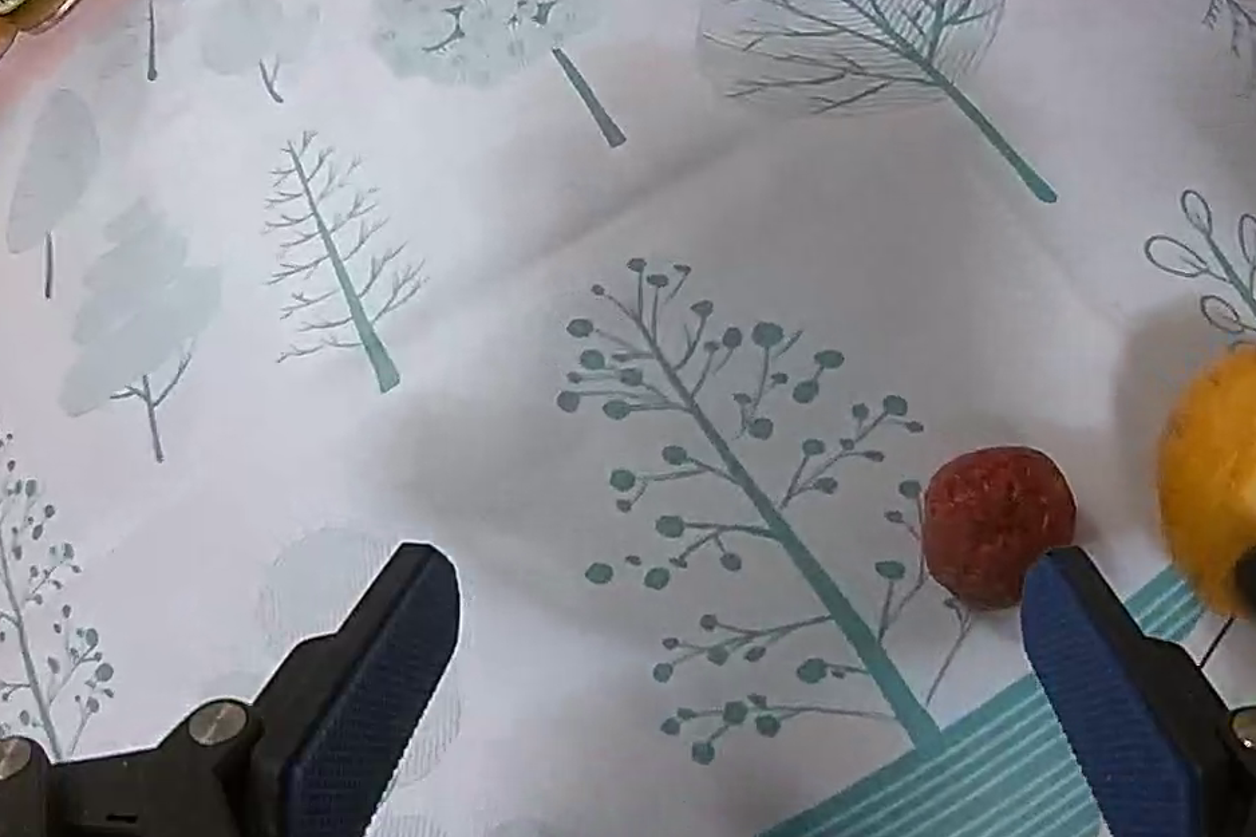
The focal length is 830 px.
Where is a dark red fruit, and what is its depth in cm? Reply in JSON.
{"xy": [996, 529], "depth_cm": 14.2}
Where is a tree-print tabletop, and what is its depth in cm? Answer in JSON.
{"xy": [601, 235], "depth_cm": 20.0}
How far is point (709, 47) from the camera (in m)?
0.219
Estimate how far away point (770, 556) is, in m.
0.169
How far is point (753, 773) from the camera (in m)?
0.153
